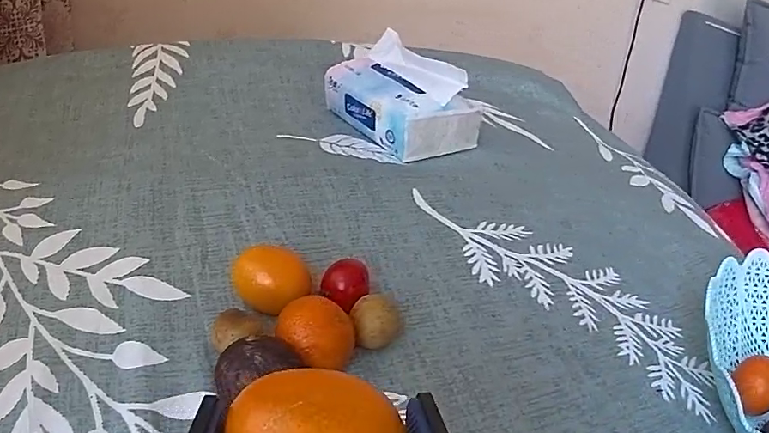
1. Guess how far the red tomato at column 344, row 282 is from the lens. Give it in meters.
Roughly 0.291m from the viewpoint.
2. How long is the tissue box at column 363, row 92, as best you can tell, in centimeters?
About 15.2cm, I think.
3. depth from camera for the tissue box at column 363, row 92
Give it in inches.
The depth is 17.7in.
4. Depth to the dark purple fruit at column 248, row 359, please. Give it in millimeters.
The depth is 235mm.
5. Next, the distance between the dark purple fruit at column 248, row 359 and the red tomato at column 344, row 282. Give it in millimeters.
Somewhere around 80mm.
